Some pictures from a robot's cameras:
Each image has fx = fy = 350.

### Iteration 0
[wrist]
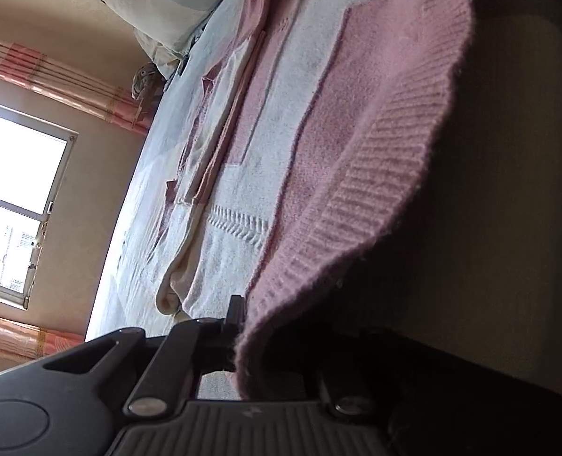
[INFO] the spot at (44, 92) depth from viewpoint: 1.96m.
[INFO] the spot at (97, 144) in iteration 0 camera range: 2.30m.
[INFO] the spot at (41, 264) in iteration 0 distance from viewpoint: 2.16m.

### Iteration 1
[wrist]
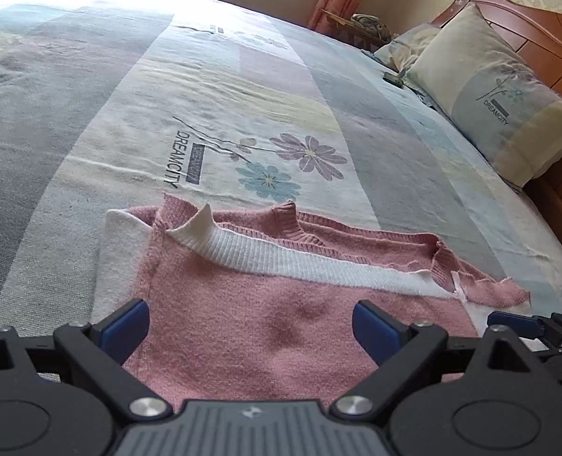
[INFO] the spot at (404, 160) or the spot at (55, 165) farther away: The spot at (404, 160).
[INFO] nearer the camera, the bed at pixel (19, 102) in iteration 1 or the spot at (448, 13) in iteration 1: The bed at pixel (19, 102) in iteration 1.
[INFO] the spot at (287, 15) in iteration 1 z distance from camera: 2.19m.
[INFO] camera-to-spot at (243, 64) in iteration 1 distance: 0.62m.
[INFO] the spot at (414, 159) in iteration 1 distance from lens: 0.60m.
